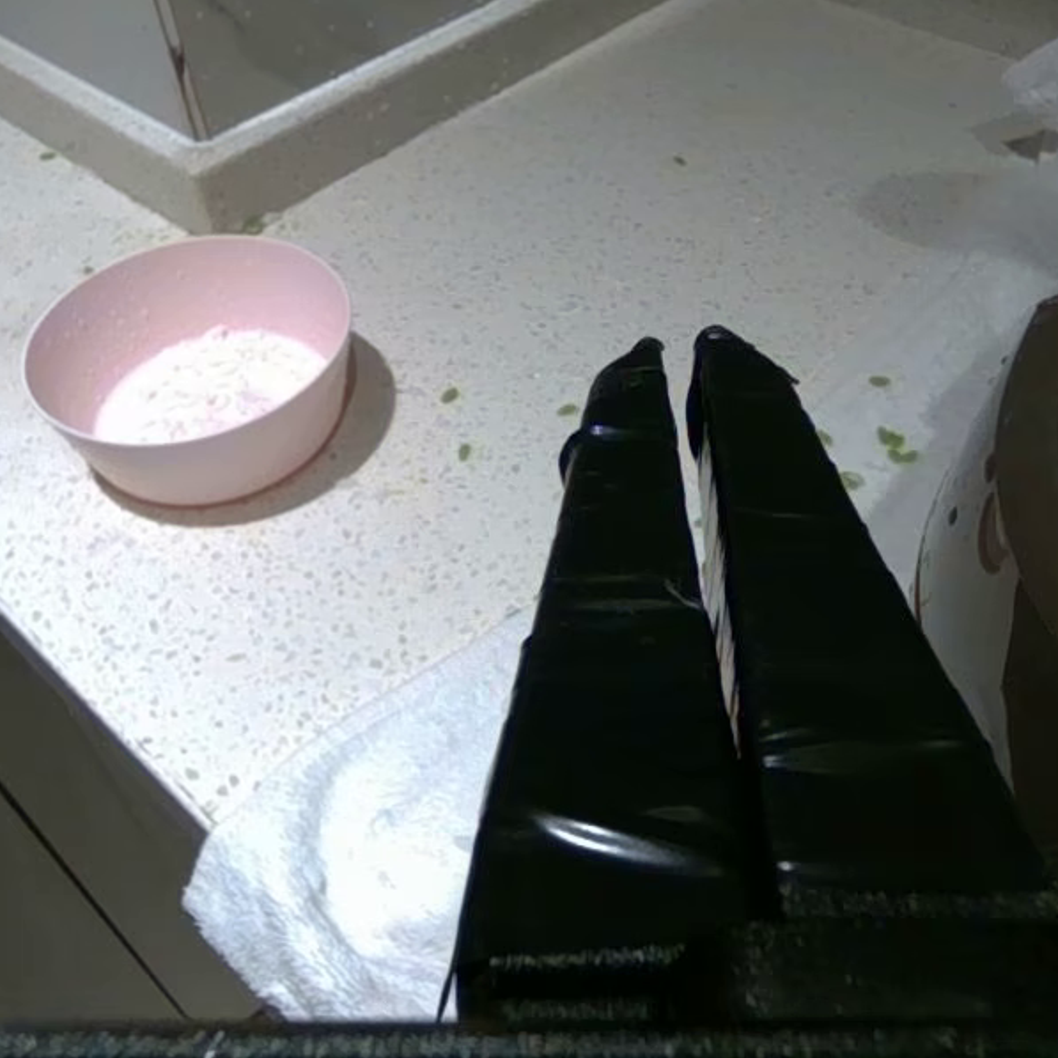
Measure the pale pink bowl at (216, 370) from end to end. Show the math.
Real size ≈ 12.3 cm
Opposite edges: (23, 370), (348, 370)
Size in the image = 348 - 23 = 325 px
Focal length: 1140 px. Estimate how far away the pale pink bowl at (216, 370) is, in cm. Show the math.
Depth = focal length × real size / size in the image = 1140 × 12.3 / 325 = 43.1 cm
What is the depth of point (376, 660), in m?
0.375
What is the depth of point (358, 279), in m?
0.521
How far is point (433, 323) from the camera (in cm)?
49.7
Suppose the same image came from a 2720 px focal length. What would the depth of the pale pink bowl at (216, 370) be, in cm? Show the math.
Depth = focal length × real size / size in the image = 2720 × 12.3 / 325 = 102.9 cm
